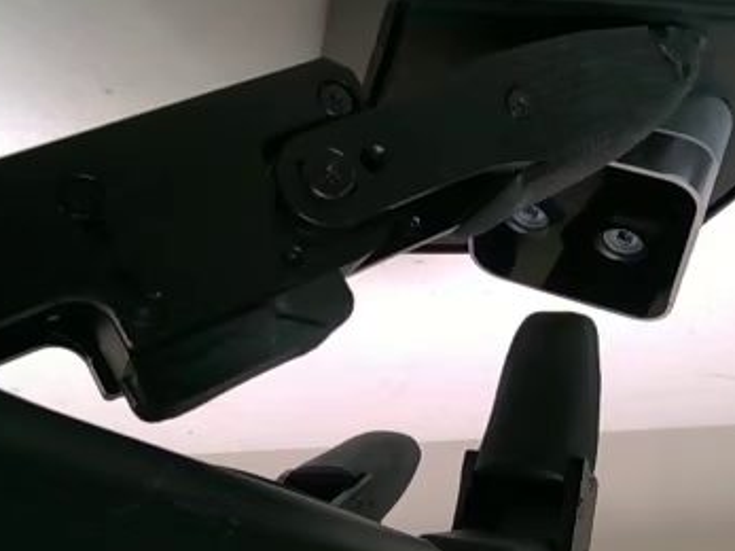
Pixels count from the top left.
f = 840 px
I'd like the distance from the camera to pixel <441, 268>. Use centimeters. It's 33 centimeters away.
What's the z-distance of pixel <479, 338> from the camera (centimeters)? The depth is 43 centimeters.
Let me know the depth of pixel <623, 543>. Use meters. 0.77 meters.
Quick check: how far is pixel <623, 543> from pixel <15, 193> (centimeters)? That's roughly 79 centimeters.
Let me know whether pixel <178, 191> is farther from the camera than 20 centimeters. No
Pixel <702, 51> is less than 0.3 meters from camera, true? Yes
